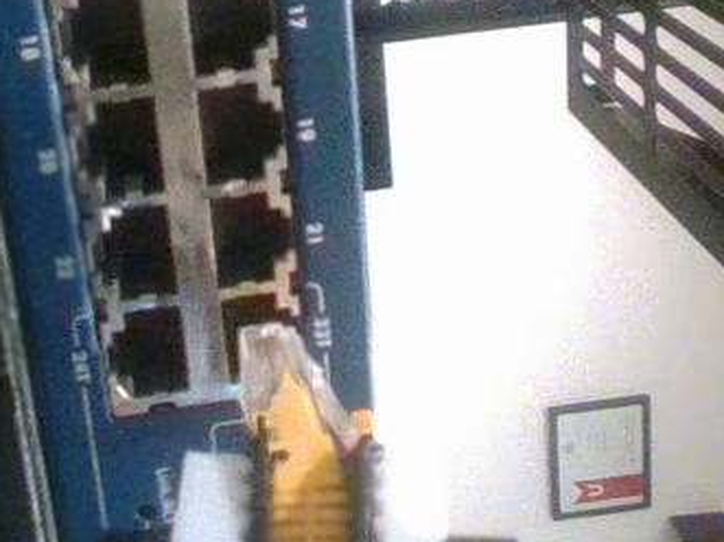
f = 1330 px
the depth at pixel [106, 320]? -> 17.1 centimetres
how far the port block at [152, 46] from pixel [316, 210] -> 3.0 centimetres
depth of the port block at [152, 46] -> 15.7 centimetres
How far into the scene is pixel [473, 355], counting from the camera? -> 457.5 centimetres
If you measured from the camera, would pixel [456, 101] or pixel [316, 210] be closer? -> pixel [316, 210]
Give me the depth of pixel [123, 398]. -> 17.6 centimetres
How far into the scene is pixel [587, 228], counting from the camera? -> 436.3 centimetres
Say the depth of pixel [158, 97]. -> 16.0 centimetres
